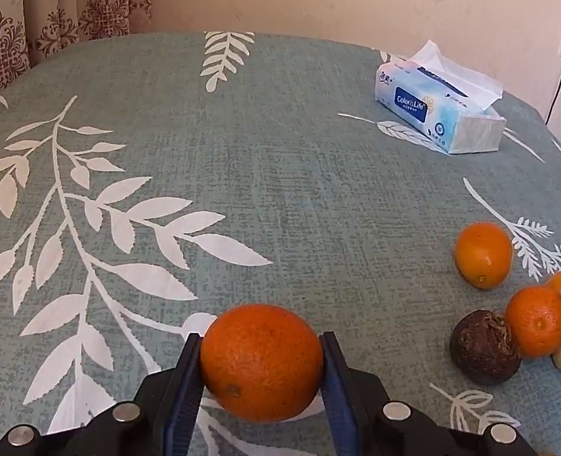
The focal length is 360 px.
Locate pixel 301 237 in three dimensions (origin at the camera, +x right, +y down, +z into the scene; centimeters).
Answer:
(1.2, 0.5, 20.5)

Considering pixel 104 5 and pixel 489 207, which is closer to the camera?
pixel 489 207

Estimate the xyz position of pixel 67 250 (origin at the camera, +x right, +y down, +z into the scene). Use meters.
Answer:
(-0.114, 0.011, 0.172)

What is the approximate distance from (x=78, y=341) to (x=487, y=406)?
190 mm

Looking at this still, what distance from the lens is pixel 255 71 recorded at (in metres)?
0.38

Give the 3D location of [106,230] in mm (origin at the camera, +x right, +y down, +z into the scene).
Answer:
(-97, 1, 187)

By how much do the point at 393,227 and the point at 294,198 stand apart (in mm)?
65

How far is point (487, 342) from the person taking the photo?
0.14 m

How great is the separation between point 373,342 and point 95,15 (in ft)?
2.47

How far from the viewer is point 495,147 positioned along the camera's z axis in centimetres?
33.8

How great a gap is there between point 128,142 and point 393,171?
20.2 centimetres

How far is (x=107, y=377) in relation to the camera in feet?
0.41

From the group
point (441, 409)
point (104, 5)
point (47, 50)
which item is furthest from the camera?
point (104, 5)

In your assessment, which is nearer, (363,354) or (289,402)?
(289,402)

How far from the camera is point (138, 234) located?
0.617 ft

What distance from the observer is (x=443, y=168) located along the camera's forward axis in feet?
0.93

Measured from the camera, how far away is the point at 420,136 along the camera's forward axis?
0.33m

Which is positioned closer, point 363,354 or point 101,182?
point 363,354

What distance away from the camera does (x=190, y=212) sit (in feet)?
0.68

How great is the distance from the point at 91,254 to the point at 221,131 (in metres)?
0.15

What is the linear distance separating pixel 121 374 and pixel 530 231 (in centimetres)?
29.6

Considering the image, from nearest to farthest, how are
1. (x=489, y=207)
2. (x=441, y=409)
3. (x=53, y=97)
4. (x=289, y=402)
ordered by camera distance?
(x=289, y=402) → (x=441, y=409) → (x=489, y=207) → (x=53, y=97)

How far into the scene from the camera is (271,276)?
18.1cm
